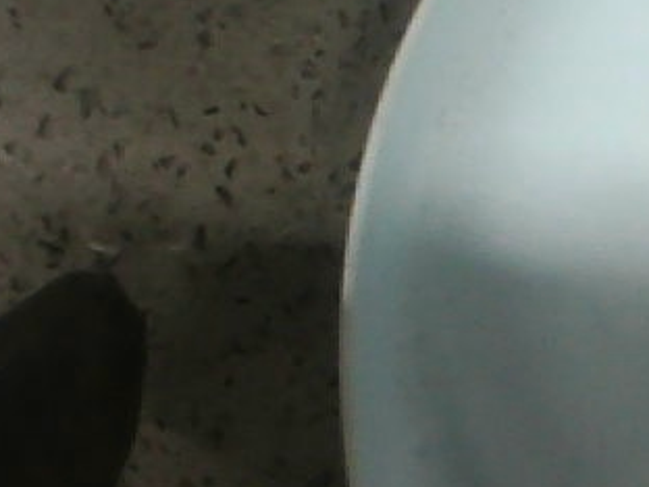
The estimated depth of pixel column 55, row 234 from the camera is 14.3 cm.
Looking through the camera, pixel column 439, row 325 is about 14.0 cm away.
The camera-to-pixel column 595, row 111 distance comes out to 14.4 cm.
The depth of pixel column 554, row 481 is 14.6 cm.
